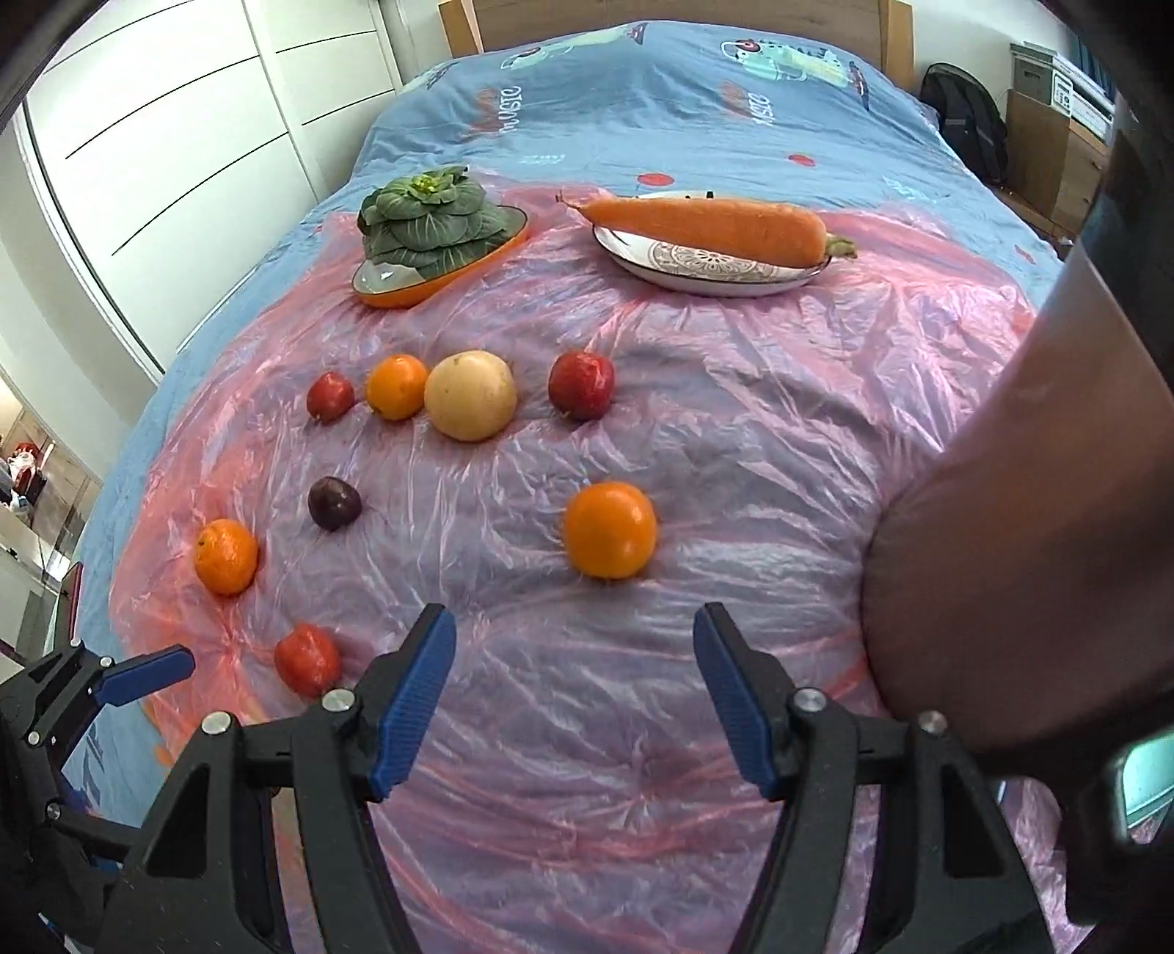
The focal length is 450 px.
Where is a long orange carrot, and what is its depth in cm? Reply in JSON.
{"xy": [776, 233], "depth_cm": 25.4}
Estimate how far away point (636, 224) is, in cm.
29.6
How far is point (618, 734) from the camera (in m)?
0.145
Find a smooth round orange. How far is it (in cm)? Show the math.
Pixel: (609, 521)
Edge pixels: (610, 481), (610, 579)
Apparent size = 579 − 481 = 98 px
Actual size ≈ 3.8 cm
Distance = focal length × actual size ÷ apparent size = 450 × 3.8 ÷ 98 = 17.4 cm
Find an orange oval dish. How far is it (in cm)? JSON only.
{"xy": [409, 296], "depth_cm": 31.4}
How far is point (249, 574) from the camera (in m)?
0.210
